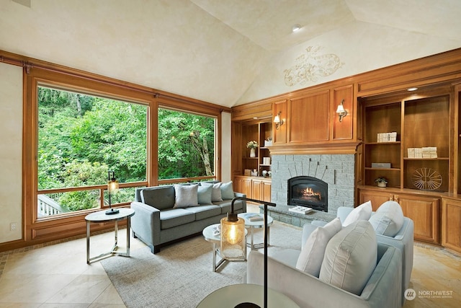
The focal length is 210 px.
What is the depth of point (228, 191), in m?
4.426
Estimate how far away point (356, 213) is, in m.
2.066
